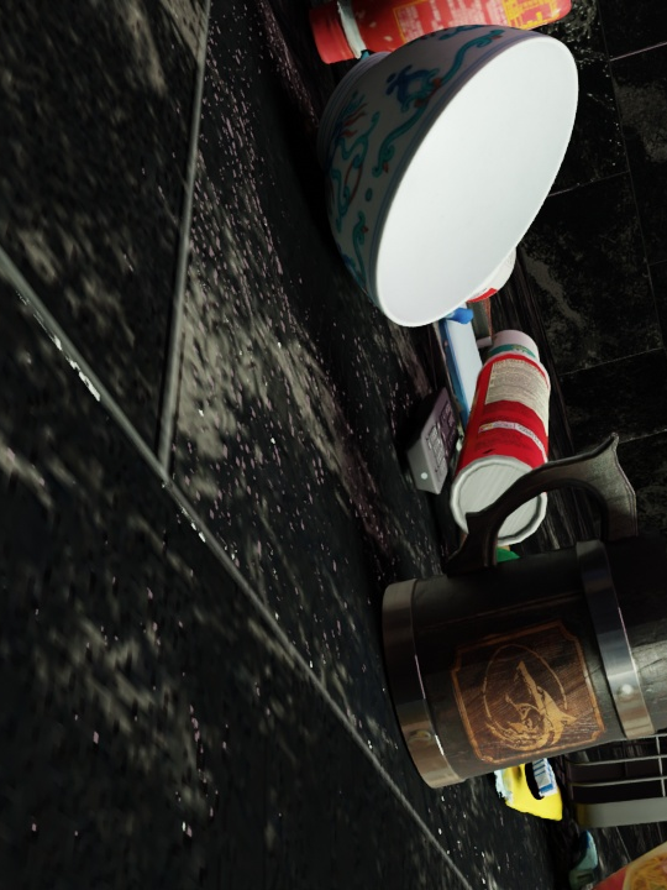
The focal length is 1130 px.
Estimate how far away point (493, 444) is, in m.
0.656
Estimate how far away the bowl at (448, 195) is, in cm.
52.7
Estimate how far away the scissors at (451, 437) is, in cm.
70.7
